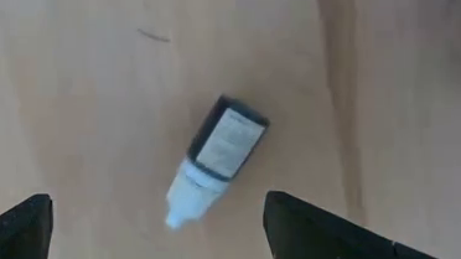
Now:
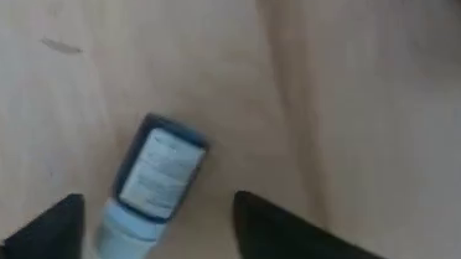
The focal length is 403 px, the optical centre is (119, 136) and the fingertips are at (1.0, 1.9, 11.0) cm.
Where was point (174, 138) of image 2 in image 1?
[240, 115]
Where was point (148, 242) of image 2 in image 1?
[214, 194]
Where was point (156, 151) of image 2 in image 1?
[227, 126]
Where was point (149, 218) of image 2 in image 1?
[216, 177]
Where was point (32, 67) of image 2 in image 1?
[127, 53]
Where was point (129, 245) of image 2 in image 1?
[198, 196]
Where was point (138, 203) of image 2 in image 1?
[209, 165]
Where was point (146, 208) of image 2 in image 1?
[215, 168]
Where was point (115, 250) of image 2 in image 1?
[187, 199]
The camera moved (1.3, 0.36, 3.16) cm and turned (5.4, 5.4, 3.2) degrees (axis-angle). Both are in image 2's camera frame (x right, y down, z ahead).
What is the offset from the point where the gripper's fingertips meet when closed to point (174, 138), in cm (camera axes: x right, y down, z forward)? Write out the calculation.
Match in image 1: (240, 115)
Lens distortion: small
Without the rotation = (240, 115) rotated by (-5.4, -5.4, -3.2) degrees = (199, 148)
Shift in x = 199 − 174 = 25 px
Pixels from centre = 199 − 119 = 80 px
Depth = (focal length × move right − pixels from centre × move ahead) / shift = (403 × 1.3 − 80 × 3.16) / 25 = (523.9 − 252.8) / 25 = 271.1 / 25 = 10.8 cm
Right of the camera = (x − centre x) × depth / focal length = (174 − 119) × 10.8 / 403 = 1.5 cm
Down from the camera = (y − centre y) × depth / focal length = (138 − 136) × 10.8 / 403 = 0.1 cm
From the fingertips = (right, down, depth) − fingertips = (1.5, 0.1, 10.8) − (1.0, 1.9, 11.0) = (0.5, -1.8, -0.2) cm
Between the fingers? no
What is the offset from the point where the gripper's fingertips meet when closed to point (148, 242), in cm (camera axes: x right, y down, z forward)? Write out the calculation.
Match in image 1: (214, 194)
Lens distortion: small
Without the rotation = (214, 194) rotated by (-5.4, -5.4, -3.2) degrees = (180, 228)
Shift in x = 180 − 148 = 32 px
Pixels from centre = 180 − 119 = 61 px
Depth = (focal length × move right − pixels from centre × move ahead) / shift = (403 × 1.3 − 61 × 3.16) / 32 = (523.9 − 192.76) / 32 = 331.14 / 32 = 10.3 cm
Right of the camera = (x − centre x) × depth / focal length = (148 − 119) × 10.3 / 403 = 0.7 cm
Down from the camera = (y − centre y) × depth / focal length = (242 − 136) × 10.3 / 403 = 2.7 cm
From the fingertips = (right, down, depth) − fingertips = (0.7, 2.7, 10.3) − (1.0, 1.9, 11.0) = (-0.3, 0.8, -0.7) cm
Between the fingers? yes
